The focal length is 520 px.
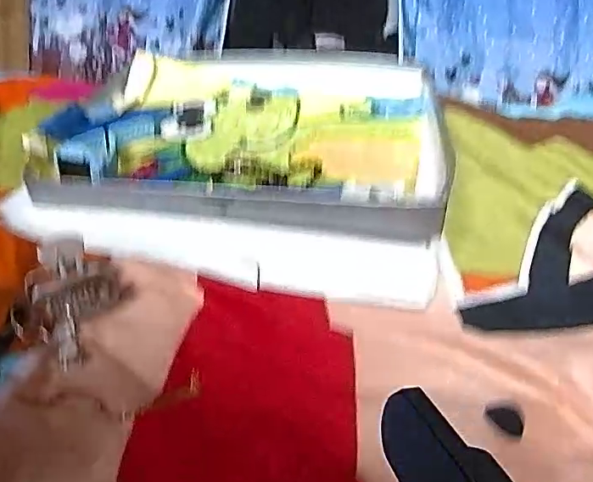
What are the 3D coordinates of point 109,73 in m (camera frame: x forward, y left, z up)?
(1.289, 0.488, 0.457)

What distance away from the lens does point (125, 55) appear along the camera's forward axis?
1261mm

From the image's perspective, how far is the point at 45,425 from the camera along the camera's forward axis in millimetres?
226

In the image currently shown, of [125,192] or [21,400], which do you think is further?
[125,192]

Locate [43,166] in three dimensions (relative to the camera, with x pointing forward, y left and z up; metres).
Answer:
(0.414, 0.218, 0.066)

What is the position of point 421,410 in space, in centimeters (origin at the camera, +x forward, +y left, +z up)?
(10.1, -2.7, -3.4)

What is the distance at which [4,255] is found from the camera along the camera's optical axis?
0.345m

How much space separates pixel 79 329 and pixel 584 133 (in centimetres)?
58.1

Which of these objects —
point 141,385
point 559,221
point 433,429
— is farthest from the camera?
point 559,221

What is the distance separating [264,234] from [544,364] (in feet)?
0.730

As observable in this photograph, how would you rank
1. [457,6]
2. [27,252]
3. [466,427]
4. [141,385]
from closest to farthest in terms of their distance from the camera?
[466,427] < [141,385] < [27,252] < [457,6]

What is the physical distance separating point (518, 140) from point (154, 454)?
18.54 inches

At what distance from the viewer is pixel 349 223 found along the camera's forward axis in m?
0.370

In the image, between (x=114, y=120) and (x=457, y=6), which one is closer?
(x=114, y=120)

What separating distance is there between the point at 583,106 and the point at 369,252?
536 mm

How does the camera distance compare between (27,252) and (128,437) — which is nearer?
(128,437)

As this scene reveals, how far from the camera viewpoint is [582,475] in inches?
9.70

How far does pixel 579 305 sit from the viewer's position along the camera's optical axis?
36.9 centimetres

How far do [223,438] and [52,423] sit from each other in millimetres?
88

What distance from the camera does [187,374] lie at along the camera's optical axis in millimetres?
307

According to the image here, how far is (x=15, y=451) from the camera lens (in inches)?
8.18

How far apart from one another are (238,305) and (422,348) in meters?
0.128

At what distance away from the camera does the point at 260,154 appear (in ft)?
1.514
